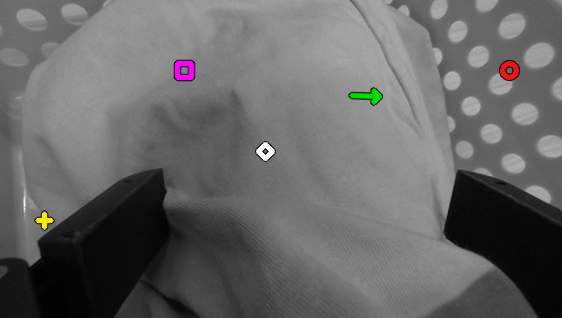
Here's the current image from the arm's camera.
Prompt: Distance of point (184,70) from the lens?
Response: 8.5 centimeters

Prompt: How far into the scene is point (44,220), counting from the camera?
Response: 11.6 centimeters

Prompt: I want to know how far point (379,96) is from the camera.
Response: 8.9 centimeters

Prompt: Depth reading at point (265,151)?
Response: 7.3 centimeters

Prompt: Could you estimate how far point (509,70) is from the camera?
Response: 11.3 centimeters

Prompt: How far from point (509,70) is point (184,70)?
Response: 12.2 centimeters

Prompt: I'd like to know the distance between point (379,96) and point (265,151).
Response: 4.2 centimeters

